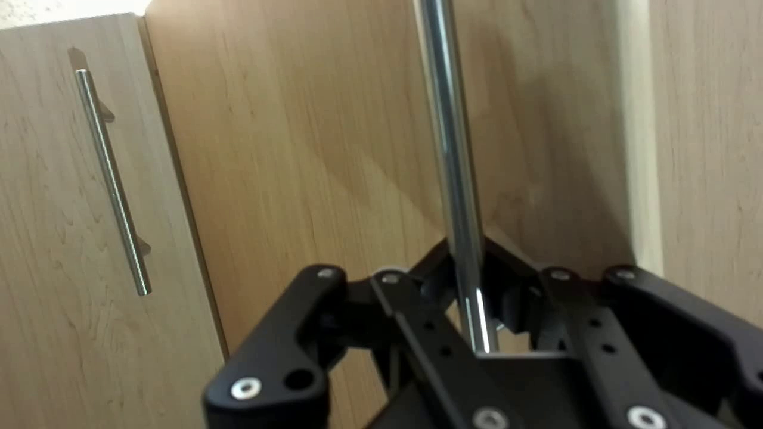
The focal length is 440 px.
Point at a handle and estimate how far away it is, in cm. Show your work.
Location: (131, 240)
Edge pixels: (82, 69), (147, 294)
Span in pixels = sqrt((147 - 82)**2 + (294 - 69)**2) = 234 px
Actual span ~ 20.2 cm
Distance from the camera = focal length * actual span / span in pixels = 440 * 20.2 / 234 = 38.0 cm
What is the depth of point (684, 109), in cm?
47.3
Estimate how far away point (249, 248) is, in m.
0.44
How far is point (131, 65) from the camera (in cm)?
39.8
